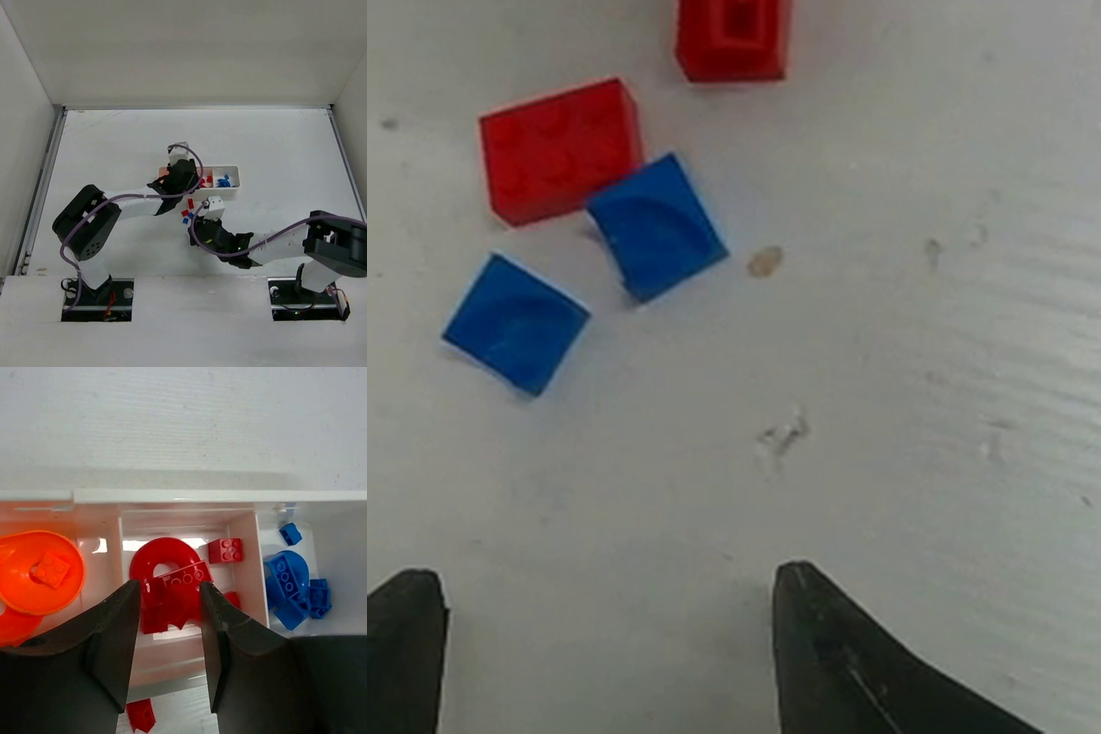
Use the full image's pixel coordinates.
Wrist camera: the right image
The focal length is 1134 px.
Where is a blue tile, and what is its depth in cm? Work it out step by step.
Pixel: (514, 320)
Opposite edges: (465, 294), (564, 356)
Size in pixels = √((564 − 465)² + (356 − 294)²) = 117 px
True size ≈ 1.8 cm
Depth = focal length × true size / size in pixels = 1134 × 1.8 / 117 = 17.4 cm
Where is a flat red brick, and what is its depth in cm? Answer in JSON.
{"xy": [562, 147], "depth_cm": 17.3}
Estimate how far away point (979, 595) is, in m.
0.157
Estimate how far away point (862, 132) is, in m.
0.170
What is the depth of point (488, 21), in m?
0.189
